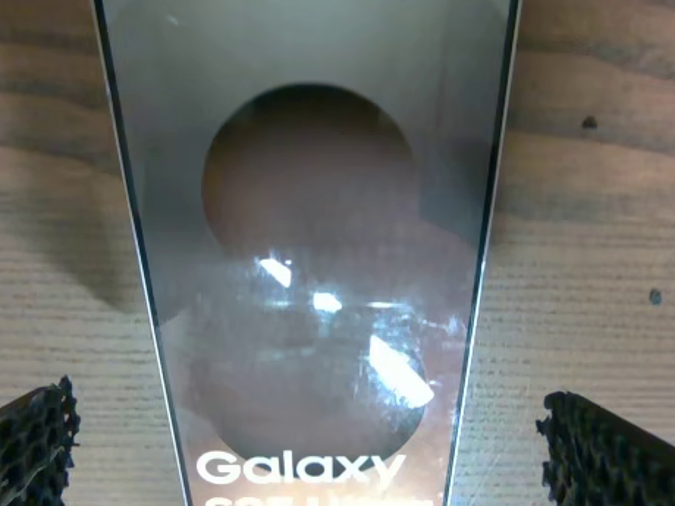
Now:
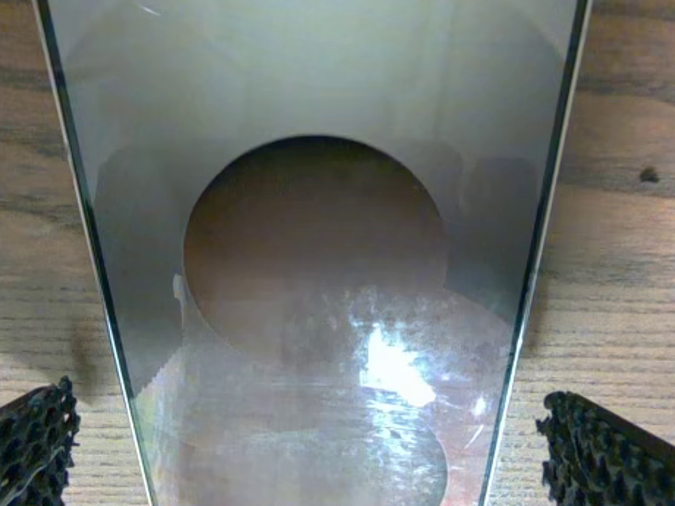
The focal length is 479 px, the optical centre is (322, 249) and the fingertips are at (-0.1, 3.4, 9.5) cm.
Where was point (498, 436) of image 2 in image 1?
[469, 354]
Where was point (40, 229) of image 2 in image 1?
[81, 171]
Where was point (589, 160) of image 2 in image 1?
[537, 110]
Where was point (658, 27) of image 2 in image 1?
out of view
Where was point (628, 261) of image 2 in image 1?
[577, 200]
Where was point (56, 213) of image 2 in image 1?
[95, 158]
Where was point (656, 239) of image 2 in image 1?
[600, 180]
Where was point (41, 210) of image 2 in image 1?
[83, 155]
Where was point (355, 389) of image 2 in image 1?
[346, 308]
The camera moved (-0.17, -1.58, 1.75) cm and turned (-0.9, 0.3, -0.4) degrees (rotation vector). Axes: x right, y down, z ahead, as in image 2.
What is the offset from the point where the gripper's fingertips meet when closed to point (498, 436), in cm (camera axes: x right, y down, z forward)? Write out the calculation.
Match in image 1: (469, 354)
Lens distortion: small
With the camera's turn undone = (469, 354) rotated by (0.9, -0.3, 0.4) degrees = (465, 347)
Disparity in y = 347 - 436 = -89 px
Pixels from centre = 347 - 249 = 98 px
Depth = (focal length × move down - pixels from centre × move ahead) / disparity = (479 × (-1.58) - 98 × 1.75) / (-89) = (-756.82 - 171.5) / (-89) = -928.32 / (-89) = 10.4 cm
Right of the camera = (x - centre x) × depth / focal length = (498 - 322) × 10.4 / 479 = 3.8 cm
Down from the camera = (y - centre y) × depth / focal length = (436 - 249) × 10.4 / 479 = 4.1 cm
From the fingertips = (right, down, depth) - fingertips = (3.8, 4.1, 10.4) - (-0.1, 3.4, 9.5) = (3.9, 0.7, 0.9) cm
Is that point where the fingertips would close? maybe
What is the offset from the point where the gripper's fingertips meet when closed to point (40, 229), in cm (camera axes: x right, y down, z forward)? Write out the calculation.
Match in image 1: (81, 171)
Lens distortion: small
With the camera's turn undone = (81, 171) rotated by (0.9, -0.3, 0.4) degrees = (78, 161)
Disparity in y = 161 - 229 = -68 px
Pixels from centre = 161 - 249 = -88 px
Depth = (focal length × move down - pixels from centre × move ahead) / disparity = (479 × (-1.58) - (-88) × 1.75) / (-68) = (-756.82 - (-154)) / (-68) = -602.82 / (-68) = 8.9 cm
Right of the camera = (x - centre x) × depth / focal length = (40 - 322) × 8.9 / 479 = -5.2 cm
Down from the camera = (y - centre y) × depth / focal length = (229 - 249) × 8.9 / 479 = -0.4 cm
From the fingertips = (right, down, depth) - fingertips = (-5.2, -0.4, 8.9) - (-0.1, 3.4, 9.5) = (-5.1, -3.8, -0.6) cm
Is that point where the fingertips would close? no
